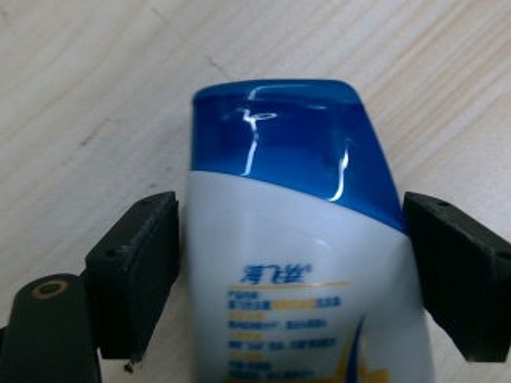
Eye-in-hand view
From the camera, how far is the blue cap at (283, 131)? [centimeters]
7.5 centimeters
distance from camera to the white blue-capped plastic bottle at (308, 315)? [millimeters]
71 millimeters
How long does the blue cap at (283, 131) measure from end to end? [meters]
0.046 meters
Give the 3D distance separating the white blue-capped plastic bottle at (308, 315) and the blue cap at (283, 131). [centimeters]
3.9 centimeters
